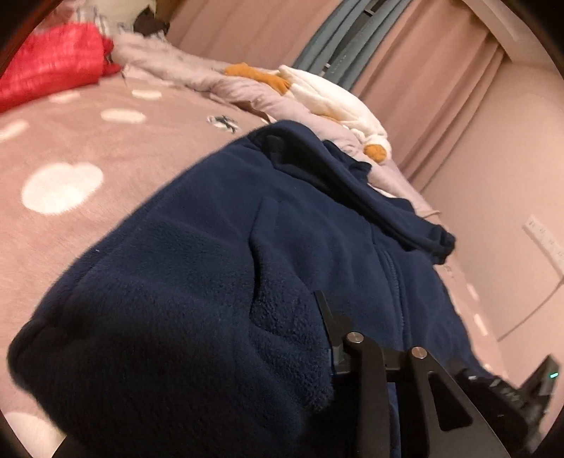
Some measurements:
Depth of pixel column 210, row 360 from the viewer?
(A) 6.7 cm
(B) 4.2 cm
A
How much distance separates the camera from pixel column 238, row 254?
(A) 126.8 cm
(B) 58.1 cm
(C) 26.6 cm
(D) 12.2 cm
D
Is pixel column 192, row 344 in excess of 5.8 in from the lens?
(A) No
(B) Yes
A
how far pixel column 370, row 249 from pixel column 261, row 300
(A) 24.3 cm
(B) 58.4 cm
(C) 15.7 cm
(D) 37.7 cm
C
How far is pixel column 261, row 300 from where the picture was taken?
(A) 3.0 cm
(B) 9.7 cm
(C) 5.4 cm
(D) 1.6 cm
B
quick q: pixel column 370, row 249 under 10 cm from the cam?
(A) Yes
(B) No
B
